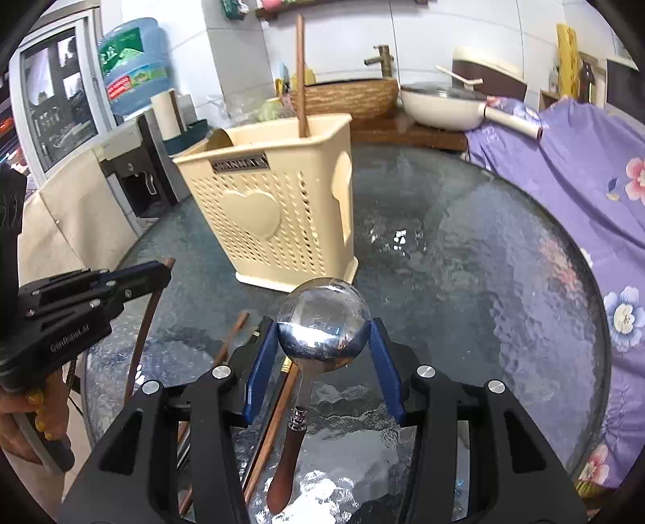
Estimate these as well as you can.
Pixel column 492, row 96 appears at a camera distance of 56.4 cm.
Along the camera's viewing axis, pixel column 374, row 421 is 15.3 cm out.
Comparing how far pixel column 146, row 192 and pixel column 247, row 313 are from the camera, the farther is pixel column 146, row 192.
